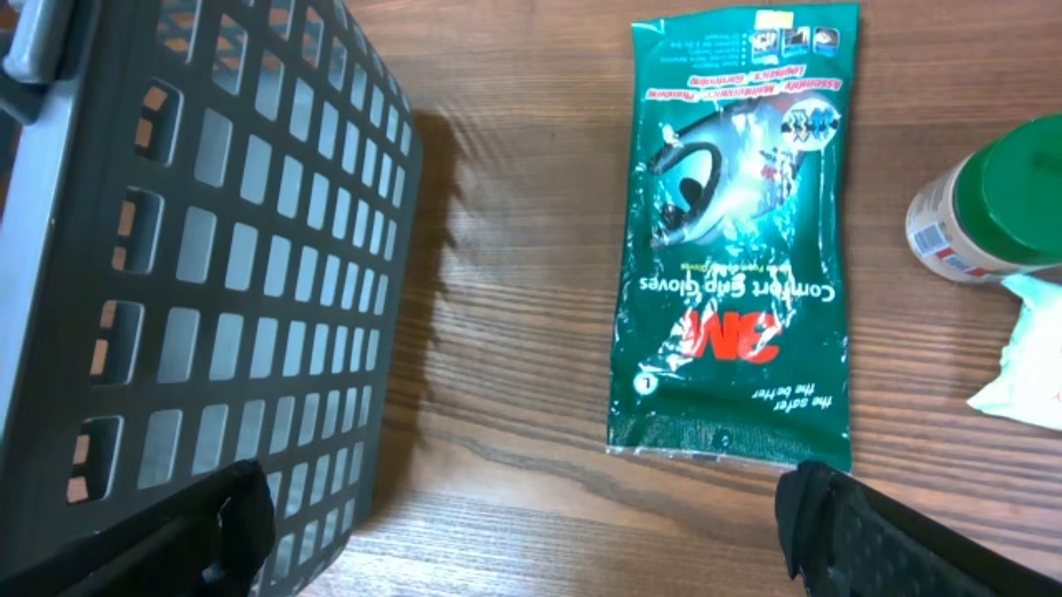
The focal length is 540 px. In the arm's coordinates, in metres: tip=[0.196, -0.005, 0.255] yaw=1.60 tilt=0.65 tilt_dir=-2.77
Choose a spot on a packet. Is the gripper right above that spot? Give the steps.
Packet: pixel (732, 329)
Spot straight below the gripper: (630, 411)
Gap right in the image ≈ 0.064 m
Gap up in the image ≈ 0.051 m
Image right, in the arm's axes = (cos(yaw), sin(yaw)) = (cos(1.60), sin(1.60)) = (-0.029, 1.000)
Image up, in the arm's axes = (-sin(yaw), cos(yaw)) = (-1.000, -0.029)
Move = gap right × image right + gap up × image up = 0.064 × (-0.029, 1.000) + 0.051 × (-1.000, -0.029) = (-0.053, 0.063) m
Goal = tip + move = (0.196, -0.005) + (-0.053, 0.063) = (0.143, 0.058) m
Distance to move = √((-0.053)² + 0.063²) = 0.082 m
Lined up (within 0.02 m)? 0.082 ≥ 0.02, so no
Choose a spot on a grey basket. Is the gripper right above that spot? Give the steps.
Grey basket: pixel (216, 174)
Spot straight below the gripper: (630, 411)
Gap right in the image ≈ -0.134 m
Gap up in the image ≈ 0.093 m
Image right, in the arm's axes = (cos(yaw), sin(yaw)) = (cos(1.60), sin(1.60)) = (-0.029, 1.000)
Image up, in the arm's axes = (-sin(yaw), cos(yaw)) = (-1.000, -0.029)
Move = gap right × image right + gap up × image up = -0.134 × (-0.029, 1.000) + 0.093 × (-1.000, -0.029) = (-0.089, -0.137) m
Goal = tip + move = (0.196, -0.005) + (-0.089, -0.137) = (0.107, -0.142) m
Distance to move = √((-0.089)² + (-0.137)²) = 0.163 m
Lined up (within 0.02 m)? 0.163 ≥ 0.02, so no
